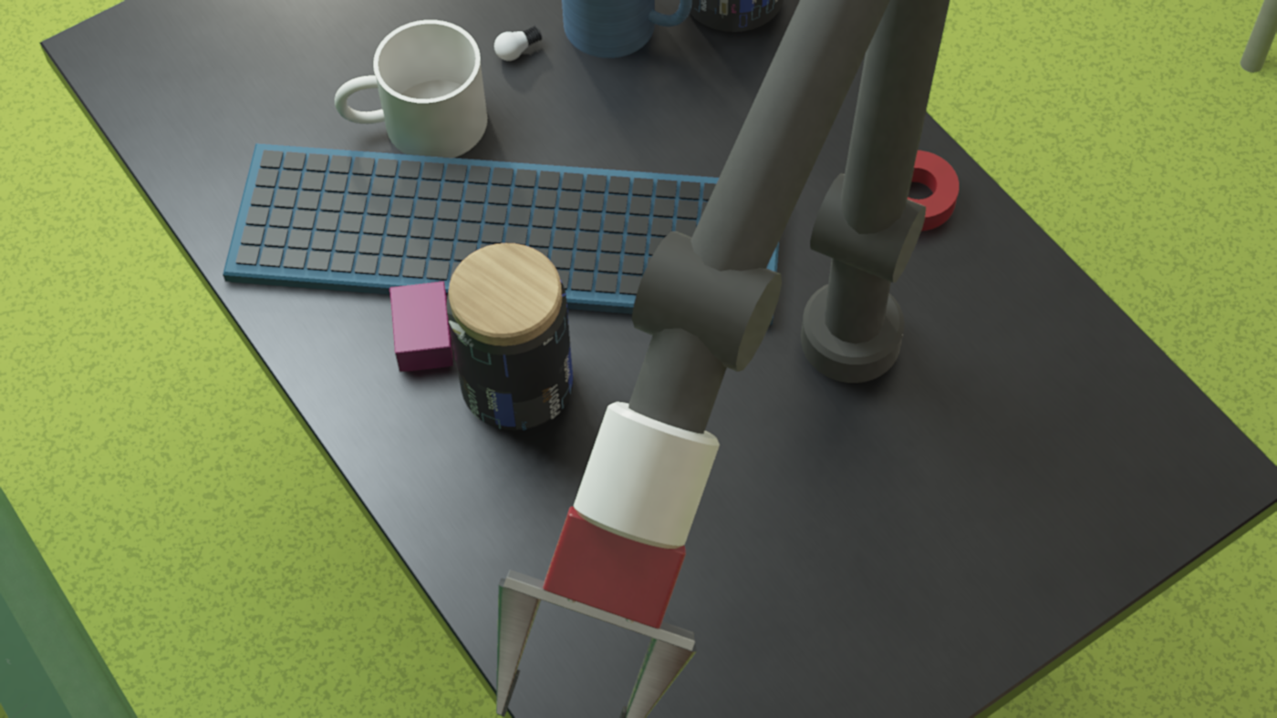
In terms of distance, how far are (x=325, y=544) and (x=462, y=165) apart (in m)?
0.67

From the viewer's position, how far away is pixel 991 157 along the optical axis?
2.36 m

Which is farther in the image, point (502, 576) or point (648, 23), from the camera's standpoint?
point (648, 23)

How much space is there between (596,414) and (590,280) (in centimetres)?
11.2

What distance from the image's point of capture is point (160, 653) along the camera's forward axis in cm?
204.1

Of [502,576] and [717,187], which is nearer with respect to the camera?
[717,187]

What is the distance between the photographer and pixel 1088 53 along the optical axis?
2.44m

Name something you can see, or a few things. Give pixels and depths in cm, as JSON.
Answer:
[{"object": "bulb", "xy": [516, 43], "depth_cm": 163.9}, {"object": "block", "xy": [420, 327], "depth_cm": 148.3}]

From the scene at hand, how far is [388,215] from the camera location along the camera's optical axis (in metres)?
1.56

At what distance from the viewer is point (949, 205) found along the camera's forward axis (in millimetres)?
1548

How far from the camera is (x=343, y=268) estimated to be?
1.53 m

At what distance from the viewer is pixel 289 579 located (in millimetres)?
2083

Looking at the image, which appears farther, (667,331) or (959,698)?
(959,698)

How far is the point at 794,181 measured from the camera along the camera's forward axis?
1049mm

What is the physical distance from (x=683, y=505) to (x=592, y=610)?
3.11 inches

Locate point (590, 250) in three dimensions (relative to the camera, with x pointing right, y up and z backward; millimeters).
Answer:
(-38, 86, -1534)

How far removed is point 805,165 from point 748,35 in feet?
2.10

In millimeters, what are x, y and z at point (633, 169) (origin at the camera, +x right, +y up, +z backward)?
(-4, 155, -1594)
